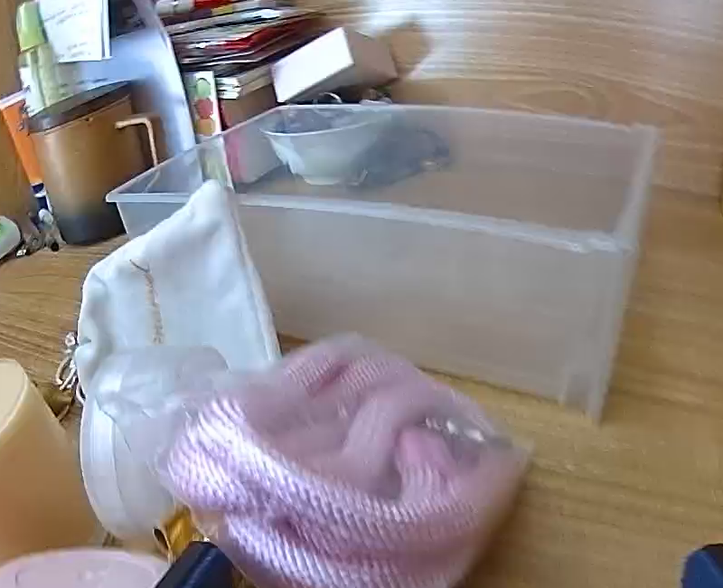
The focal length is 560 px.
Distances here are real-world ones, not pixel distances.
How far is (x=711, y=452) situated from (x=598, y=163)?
0.599ft

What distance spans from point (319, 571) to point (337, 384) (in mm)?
56

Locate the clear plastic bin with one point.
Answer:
[464,267]

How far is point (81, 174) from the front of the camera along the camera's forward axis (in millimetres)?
390

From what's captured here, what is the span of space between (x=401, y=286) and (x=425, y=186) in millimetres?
164

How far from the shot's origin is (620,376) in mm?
220

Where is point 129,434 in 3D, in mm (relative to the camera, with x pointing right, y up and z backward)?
(-67, -36, -145)

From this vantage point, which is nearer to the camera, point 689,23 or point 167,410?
point 167,410

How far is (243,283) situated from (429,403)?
10.5 cm

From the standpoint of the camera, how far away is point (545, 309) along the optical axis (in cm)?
18.8

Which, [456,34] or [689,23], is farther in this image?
[456,34]

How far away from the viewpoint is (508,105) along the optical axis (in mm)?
422

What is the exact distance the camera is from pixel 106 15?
0.325 m

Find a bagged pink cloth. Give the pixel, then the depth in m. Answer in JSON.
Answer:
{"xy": [346, 482], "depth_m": 0.121}

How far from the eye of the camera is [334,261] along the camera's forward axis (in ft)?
0.744

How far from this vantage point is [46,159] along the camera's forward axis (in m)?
0.385

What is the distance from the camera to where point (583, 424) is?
0.653ft

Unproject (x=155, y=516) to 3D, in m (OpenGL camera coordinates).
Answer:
(-0.063, -0.062, -0.149)

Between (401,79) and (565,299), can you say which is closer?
(565,299)
